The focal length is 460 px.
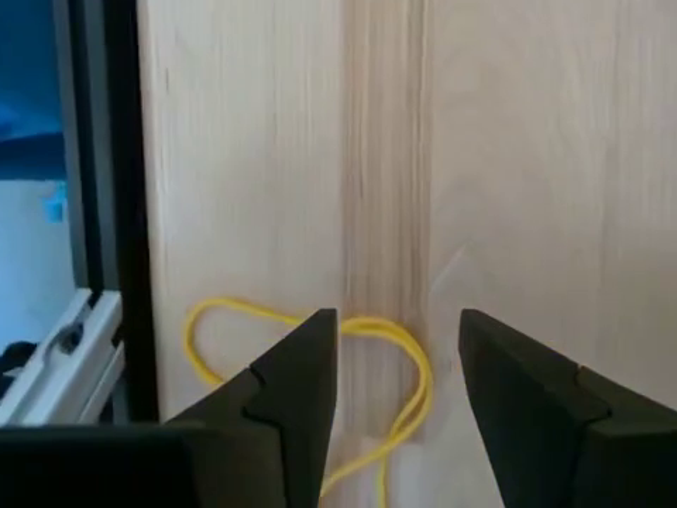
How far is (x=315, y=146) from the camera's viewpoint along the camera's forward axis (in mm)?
136

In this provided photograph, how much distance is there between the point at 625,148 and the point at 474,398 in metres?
0.074

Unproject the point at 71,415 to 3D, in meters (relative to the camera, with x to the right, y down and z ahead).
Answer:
(-0.082, 0.050, 0.144)

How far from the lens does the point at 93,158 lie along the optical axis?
156 mm

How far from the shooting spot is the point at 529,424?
0.234ft

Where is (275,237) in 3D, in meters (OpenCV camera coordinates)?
(-0.019, -0.005, 0.143)

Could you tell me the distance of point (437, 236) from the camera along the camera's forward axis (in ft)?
0.422

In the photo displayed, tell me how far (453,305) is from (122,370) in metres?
0.115

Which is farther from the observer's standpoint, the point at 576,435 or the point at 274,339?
the point at 274,339

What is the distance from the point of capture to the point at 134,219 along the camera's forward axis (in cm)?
15.9

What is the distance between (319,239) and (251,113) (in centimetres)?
4.3

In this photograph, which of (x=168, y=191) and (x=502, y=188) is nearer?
(x=502, y=188)

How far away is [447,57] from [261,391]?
10.0 cm

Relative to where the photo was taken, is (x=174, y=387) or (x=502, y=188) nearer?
(x=502, y=188)

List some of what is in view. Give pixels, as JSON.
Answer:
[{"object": "thin yellow band", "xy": [216, 332]}]

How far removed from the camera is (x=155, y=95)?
0.491 feet

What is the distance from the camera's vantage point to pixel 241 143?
14.3 cm

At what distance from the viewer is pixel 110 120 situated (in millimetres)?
152
